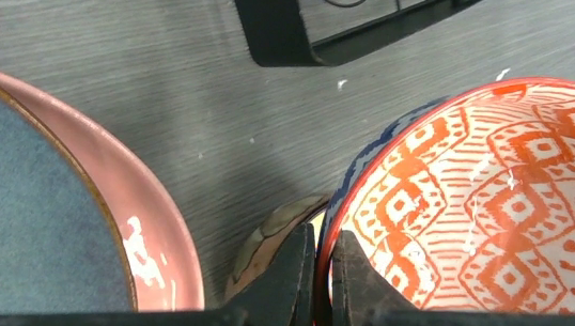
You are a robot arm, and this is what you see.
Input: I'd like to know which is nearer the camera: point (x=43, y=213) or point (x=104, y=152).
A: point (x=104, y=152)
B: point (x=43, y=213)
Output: B
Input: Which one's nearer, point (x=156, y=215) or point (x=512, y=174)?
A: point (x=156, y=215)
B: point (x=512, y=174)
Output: B
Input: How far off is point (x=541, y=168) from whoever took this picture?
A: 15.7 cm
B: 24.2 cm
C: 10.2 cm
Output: A
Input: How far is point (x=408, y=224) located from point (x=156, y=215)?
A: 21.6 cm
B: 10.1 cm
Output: B
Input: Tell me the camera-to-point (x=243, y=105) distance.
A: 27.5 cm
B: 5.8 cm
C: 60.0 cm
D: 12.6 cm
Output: A
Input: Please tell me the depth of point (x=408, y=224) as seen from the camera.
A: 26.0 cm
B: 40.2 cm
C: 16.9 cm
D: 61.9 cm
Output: C
